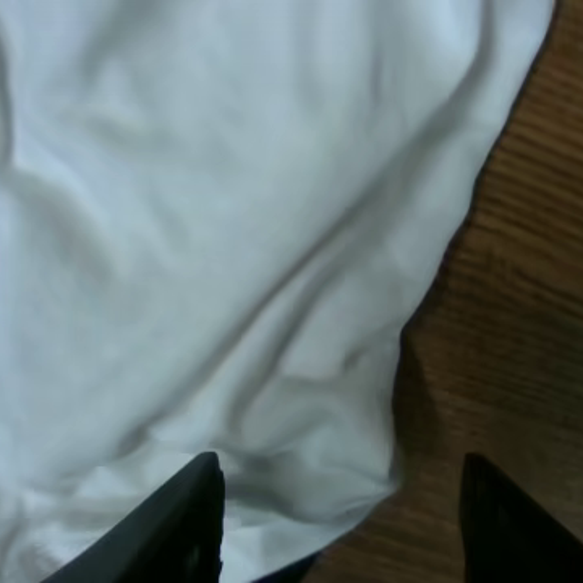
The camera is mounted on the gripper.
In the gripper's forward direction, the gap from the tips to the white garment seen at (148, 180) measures 52 millimetres.
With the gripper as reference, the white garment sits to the left.
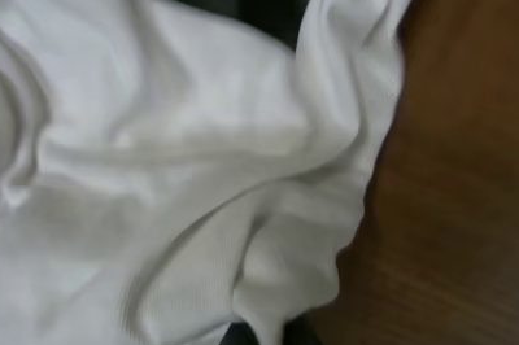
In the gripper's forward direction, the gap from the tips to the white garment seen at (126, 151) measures 43 millimetres.
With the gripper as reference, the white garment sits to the left.
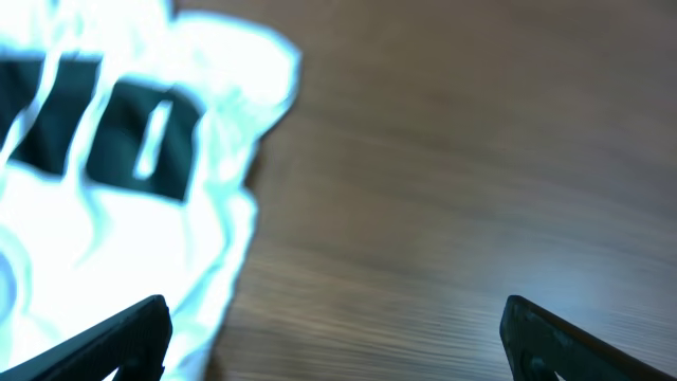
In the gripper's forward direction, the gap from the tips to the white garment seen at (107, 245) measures 66 millimetres.
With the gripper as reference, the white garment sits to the left.
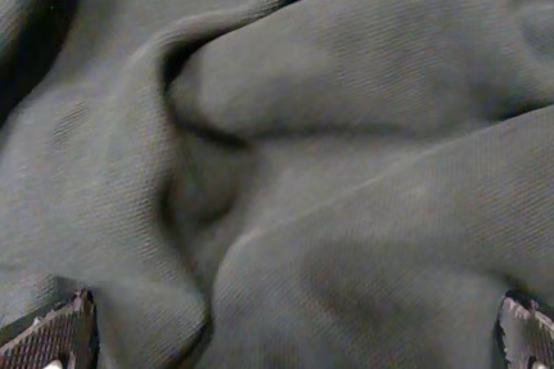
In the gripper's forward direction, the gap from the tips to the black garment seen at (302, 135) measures 29 millimetres.
